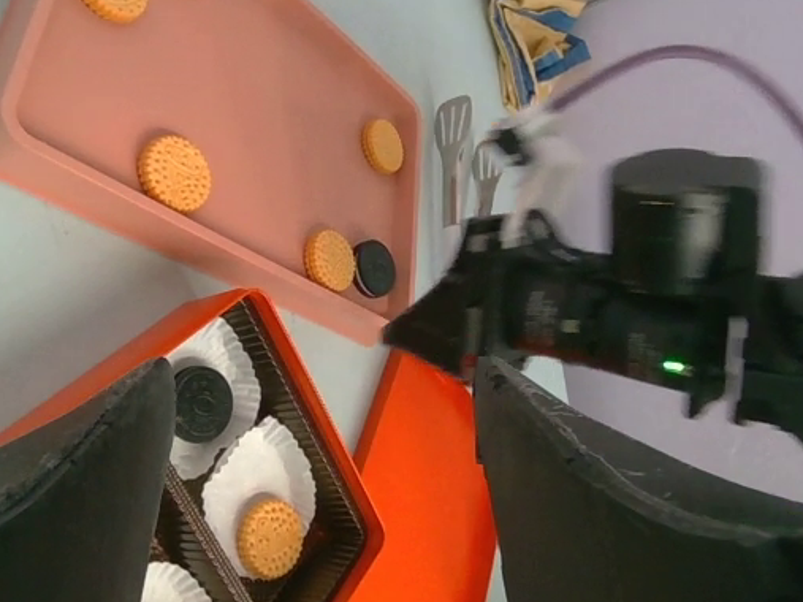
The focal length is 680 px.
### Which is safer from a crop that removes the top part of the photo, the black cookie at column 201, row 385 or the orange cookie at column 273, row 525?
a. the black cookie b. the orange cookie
b. the orange cookie

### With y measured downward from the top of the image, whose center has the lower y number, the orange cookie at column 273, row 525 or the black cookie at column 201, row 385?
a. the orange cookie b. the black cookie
b. the black cookie

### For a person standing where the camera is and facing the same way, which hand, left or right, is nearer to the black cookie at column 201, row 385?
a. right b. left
b. left

